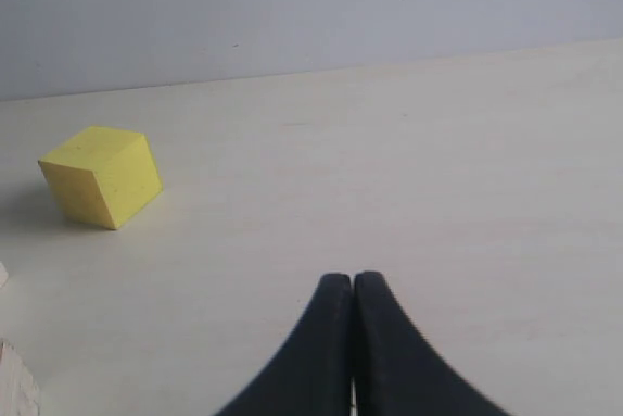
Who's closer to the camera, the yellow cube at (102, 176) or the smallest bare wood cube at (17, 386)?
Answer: That would be the smallest bare wood cube.
